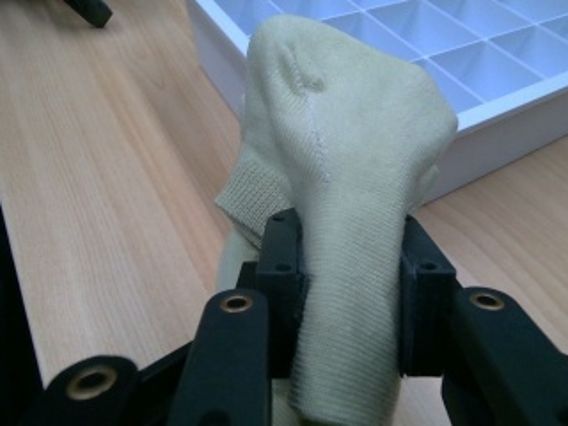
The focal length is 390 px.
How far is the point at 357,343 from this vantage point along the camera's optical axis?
0.243 feet

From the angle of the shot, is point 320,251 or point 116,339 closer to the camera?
point 320,251

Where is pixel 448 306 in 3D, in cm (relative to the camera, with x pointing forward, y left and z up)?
(7.2, -3.1, -1.8)

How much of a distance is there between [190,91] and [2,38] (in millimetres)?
187

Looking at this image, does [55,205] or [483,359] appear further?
[55,205]

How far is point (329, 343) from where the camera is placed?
7.4 centimetres

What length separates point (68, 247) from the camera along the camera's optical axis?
0.225 metres

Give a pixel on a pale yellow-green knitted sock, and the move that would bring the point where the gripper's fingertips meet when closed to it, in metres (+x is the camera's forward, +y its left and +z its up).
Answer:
(348, 178), offset (-0.023, 0.000, 0.014)

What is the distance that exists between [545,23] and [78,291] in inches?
15.04

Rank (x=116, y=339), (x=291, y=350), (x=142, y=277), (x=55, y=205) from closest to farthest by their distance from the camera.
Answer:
(x=291, y=350), (x=116, y=339), (x=142, y=277), (x=55, y=205)

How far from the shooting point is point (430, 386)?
0.593ft

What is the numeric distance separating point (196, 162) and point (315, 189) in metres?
0.192

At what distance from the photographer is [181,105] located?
0.304 m

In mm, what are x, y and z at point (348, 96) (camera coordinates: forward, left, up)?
(98, -17, 30)

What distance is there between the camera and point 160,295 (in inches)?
8.18

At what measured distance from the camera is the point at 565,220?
0.794ft

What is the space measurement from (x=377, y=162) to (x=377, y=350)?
0.139 feet

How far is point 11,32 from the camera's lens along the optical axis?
361 millimetres
